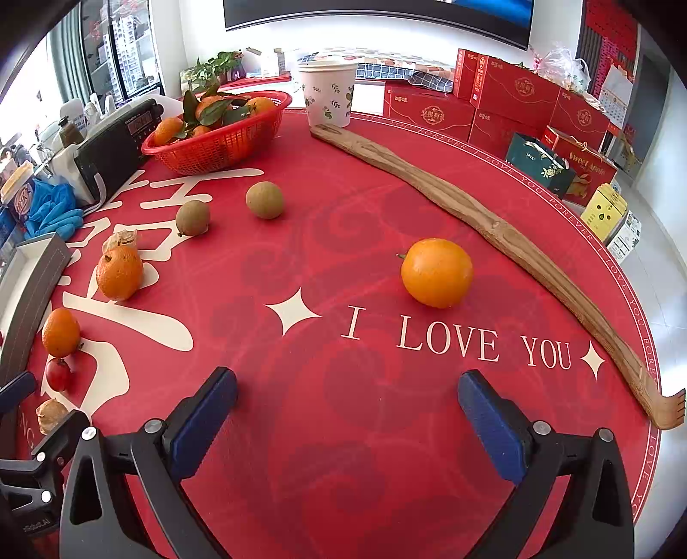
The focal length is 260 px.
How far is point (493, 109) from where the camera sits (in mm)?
840

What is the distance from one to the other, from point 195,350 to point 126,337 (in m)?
0.058

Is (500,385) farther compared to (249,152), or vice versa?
(249,152)

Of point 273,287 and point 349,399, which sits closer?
point 349,399

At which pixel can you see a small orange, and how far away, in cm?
(437,273), 11.6 cm

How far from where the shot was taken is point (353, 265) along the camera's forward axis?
0.495 feet

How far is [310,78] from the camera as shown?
215 millimetres

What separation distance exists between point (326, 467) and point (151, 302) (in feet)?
0.456

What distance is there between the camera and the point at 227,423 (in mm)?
100

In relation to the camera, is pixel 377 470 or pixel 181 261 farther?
pixel 181 261

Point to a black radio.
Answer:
(116, 142)

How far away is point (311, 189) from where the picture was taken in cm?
19.5

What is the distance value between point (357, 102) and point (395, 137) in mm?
1241

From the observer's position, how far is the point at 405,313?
133 millimetres

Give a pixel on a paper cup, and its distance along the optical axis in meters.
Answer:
(329, 95), 0.231 meters

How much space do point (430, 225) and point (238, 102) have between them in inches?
8.77

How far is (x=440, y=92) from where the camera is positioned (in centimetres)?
100.5

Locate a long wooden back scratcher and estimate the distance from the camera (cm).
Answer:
[494, 232], 15.8 cm

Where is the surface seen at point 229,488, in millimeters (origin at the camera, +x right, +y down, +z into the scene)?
(-50, 83, 83)

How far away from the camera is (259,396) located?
4.28 inches

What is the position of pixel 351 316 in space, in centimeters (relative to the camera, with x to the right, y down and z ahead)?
(0.3, 1.1, 13.2)
